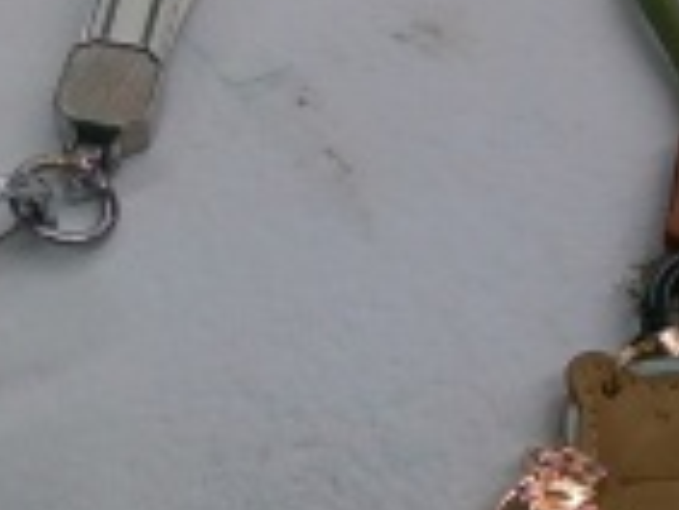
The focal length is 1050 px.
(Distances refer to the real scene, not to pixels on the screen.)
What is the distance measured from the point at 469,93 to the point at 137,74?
0.207 feet

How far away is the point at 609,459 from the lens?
0.473ft

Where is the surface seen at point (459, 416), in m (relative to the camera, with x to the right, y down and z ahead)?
(0.018, 0.024, 0.154)

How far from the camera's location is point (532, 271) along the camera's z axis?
174 mm

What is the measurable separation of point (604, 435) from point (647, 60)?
9.8 centimetres

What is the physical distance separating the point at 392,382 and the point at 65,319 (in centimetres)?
5.0

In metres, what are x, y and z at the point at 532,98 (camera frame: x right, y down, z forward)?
(0.037, -0.030, 0.201)

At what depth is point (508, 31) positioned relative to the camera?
0.214 m

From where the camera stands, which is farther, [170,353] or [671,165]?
[671,165]

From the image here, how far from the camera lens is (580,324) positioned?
6.60 inches

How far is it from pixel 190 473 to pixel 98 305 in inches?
1.25

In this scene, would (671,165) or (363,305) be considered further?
(671,165)

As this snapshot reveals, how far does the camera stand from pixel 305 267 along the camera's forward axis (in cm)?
16.8

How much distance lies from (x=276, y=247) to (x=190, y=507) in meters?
0.047

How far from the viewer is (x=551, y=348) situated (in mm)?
164

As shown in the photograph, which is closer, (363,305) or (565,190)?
(363,305)

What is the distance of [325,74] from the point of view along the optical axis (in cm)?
19.9

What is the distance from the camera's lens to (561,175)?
0.189 metres

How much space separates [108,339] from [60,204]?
0.026 metres

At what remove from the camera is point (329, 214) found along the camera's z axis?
17.6 centimetres

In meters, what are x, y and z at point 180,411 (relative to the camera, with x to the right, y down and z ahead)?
(-0.023, 0.022, 0.149)
